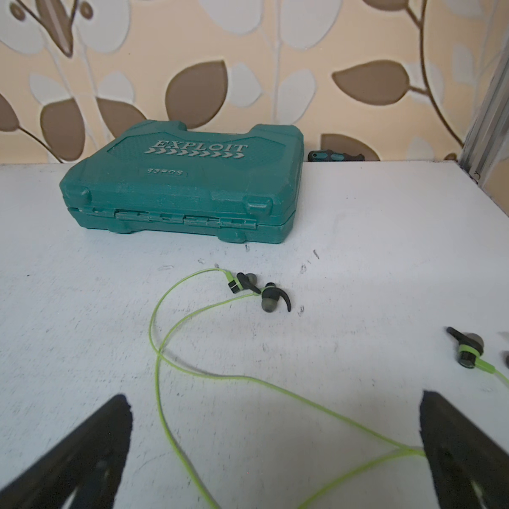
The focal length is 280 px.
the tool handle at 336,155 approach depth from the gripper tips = 40 cm
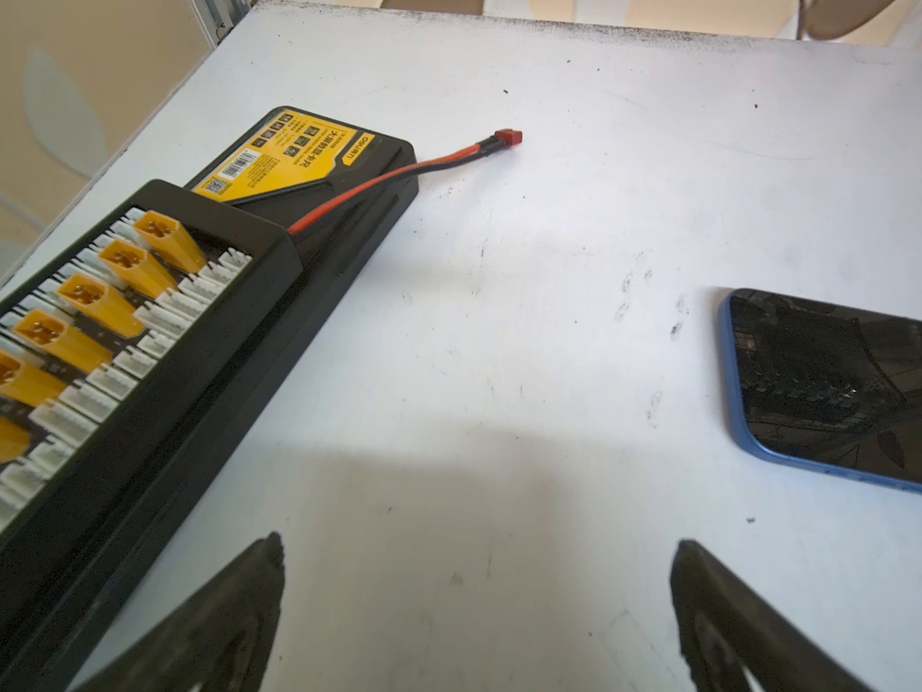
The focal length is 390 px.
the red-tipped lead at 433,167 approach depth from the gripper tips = 15 cm
